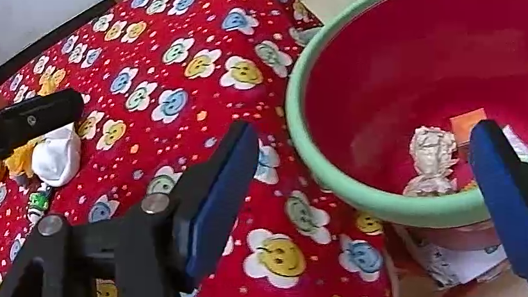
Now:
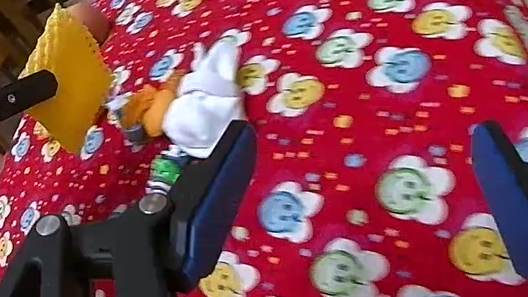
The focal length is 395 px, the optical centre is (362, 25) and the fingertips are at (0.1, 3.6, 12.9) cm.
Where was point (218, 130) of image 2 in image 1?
[63, 163]
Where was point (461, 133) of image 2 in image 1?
[198, 146]
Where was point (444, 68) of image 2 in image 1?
[195, 100]
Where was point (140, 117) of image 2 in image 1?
[21, 167]
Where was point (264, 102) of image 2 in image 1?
[94, 143]
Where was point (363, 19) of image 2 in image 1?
[156, 72]
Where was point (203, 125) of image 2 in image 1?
[52, 161]
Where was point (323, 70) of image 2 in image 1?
[128, 114]
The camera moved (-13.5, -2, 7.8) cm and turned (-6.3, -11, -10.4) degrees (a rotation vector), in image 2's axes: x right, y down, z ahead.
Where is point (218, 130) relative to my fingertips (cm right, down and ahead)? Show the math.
Match in image 1: (63, 163)
Lens distortion: too large to triangulate
Estimated depth ≈ 23.7 cm
Right of the camera ≈ -9.3 cm
Down from the camera ≈ 6.8 cm
From the fingertips = (right, down, depth) - fingertips = (-9.3, 6.8, 23.7) - (0.1, 3.6, 12.9) = (-9.4, 3.2, 10.8) cm
Is that point where the fingertips would close? no
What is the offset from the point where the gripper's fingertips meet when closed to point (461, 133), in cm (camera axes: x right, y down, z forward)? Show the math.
Match in image 1: (198, 146)
Lens distortion: too large to triangulate
Estimated depth ≈ 21.2 cm
Right of the camera ≈ 5.6 cm
Down from the camera ≈ 6.1 cm
From the fingertips = (right, down, depth) - fingertips = (5.6, 6.1, 21.2) - (0.1, 3.6, 12.9) = (5.5, 2.5, 8.3) cm
Is that point where the fingertips would close? no
